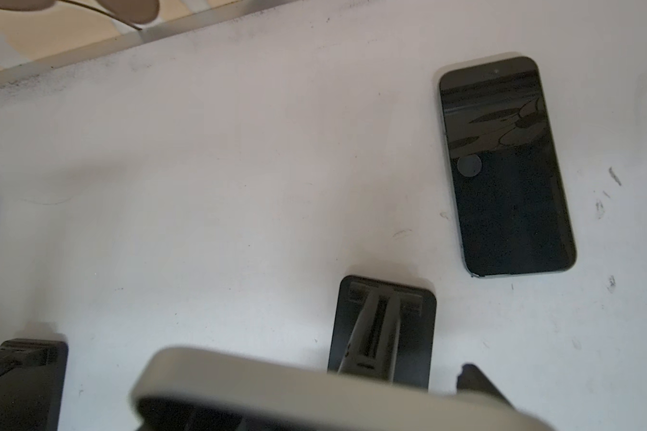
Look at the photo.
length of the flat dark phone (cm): 14.9
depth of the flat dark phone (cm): 23.3
